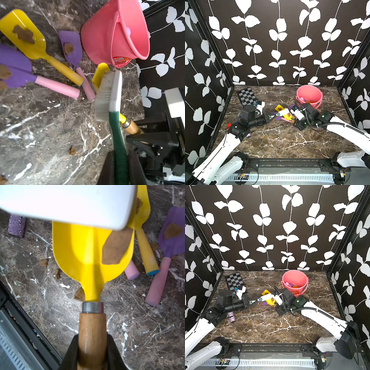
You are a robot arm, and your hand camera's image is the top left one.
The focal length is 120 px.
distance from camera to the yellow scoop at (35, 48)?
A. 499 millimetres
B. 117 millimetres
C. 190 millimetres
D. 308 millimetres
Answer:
D
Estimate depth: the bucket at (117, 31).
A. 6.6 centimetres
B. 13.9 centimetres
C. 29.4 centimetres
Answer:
C
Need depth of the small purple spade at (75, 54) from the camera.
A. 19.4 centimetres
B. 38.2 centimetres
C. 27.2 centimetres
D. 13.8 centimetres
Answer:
B
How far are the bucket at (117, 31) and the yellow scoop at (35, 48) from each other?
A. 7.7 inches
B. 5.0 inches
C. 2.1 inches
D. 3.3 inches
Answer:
A
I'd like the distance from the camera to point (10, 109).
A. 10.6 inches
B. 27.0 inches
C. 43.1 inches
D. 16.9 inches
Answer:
A
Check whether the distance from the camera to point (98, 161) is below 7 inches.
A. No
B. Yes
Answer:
A
